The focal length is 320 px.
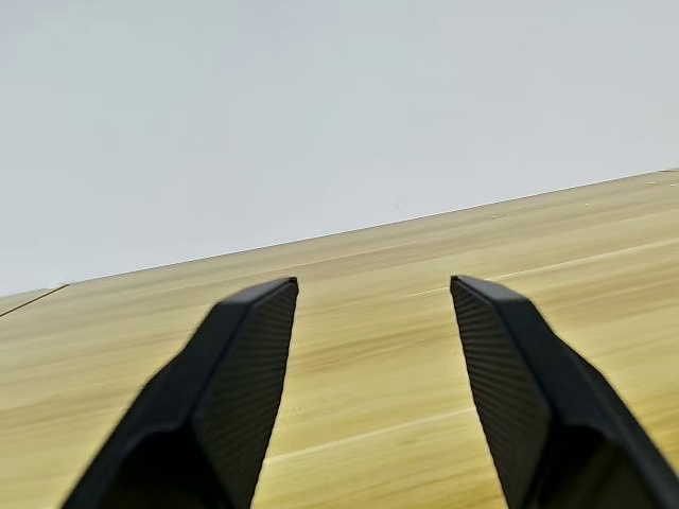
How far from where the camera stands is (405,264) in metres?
0.470

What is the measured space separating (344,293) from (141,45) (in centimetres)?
50.5

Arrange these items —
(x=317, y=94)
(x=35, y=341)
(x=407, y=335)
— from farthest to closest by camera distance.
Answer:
(x=317, y=94) > (x=35, y=341) > (x=407, y=335)

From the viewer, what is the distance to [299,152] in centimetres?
57.5

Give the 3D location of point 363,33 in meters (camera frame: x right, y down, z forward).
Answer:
(0.026, -0.388, 0.526)

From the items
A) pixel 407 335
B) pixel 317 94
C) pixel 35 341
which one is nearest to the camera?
pixel 407 335

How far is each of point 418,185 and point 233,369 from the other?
0.607m

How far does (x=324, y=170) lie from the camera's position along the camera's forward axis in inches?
23.23

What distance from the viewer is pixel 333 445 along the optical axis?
194 mm

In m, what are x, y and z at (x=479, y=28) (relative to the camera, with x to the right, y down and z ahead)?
(0.220, -0.406, 0.537)

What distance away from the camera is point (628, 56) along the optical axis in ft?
1.881

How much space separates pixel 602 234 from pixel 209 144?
62.5 centimetres

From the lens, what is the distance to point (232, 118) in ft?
1.797

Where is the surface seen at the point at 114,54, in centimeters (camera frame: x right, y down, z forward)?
(-36.4, -33.7, 49.6)

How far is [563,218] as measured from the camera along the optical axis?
21.08 inches

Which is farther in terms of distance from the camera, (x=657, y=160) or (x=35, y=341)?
(x=657, y=160)

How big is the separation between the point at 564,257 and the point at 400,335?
0.255m

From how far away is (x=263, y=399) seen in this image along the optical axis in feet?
0.249

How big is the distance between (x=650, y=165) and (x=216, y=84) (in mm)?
859

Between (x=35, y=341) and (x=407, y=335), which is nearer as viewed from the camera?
(x=407, y=335)

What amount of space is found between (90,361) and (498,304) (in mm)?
420

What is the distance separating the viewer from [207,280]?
0.540 meters
